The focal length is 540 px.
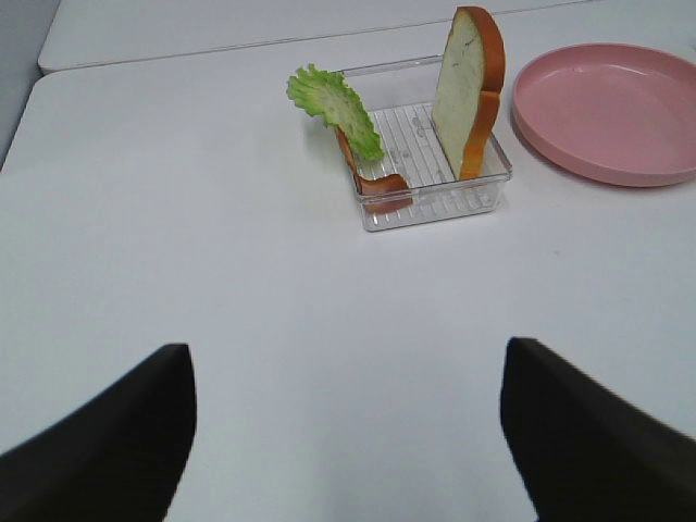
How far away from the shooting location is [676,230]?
462 millimetres

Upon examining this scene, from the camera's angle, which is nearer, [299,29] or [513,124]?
[513,124]

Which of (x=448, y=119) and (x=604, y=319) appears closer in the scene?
(x=604, y=319)

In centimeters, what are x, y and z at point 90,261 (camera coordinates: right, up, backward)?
(-22.1, -2.1, -46.7)

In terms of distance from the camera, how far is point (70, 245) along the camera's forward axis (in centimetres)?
48.0

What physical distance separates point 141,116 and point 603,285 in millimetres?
494

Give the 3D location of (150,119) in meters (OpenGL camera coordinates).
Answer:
(-0.216, 0.131, -0.598)

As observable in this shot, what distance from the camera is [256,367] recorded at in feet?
1.296

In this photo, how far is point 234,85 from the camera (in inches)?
24.93

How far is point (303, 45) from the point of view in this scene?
0.684m

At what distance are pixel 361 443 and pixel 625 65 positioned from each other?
1.640ft

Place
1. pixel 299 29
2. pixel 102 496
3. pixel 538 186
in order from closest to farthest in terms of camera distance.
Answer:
pixel 102 496, pixel 538 186, pixel 299 29

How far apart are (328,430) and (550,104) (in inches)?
16.22

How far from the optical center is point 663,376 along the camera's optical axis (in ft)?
1.236

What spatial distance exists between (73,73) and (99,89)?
0.057 metres

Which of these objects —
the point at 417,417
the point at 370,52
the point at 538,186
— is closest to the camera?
the point at 417,417

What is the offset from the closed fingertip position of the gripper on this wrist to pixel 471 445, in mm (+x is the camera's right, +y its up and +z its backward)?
(82, -104, -231)

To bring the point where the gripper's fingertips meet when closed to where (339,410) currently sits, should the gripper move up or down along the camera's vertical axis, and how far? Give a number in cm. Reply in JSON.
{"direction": "down", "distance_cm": 8.8}

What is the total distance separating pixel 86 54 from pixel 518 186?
21.93 inches

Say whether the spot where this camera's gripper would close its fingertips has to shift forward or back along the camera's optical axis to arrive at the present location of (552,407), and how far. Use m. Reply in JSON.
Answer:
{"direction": "back", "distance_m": 0.025}

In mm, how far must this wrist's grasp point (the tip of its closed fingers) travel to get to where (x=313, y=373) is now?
278

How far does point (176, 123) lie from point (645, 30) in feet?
1.889

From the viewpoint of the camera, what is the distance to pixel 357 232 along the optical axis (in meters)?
0.477

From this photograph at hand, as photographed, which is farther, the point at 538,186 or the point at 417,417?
the point at 538,186

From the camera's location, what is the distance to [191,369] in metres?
0.119

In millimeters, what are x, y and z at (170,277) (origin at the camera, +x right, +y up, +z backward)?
(-148, -34, -452)

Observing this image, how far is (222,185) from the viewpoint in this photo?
52.4cm
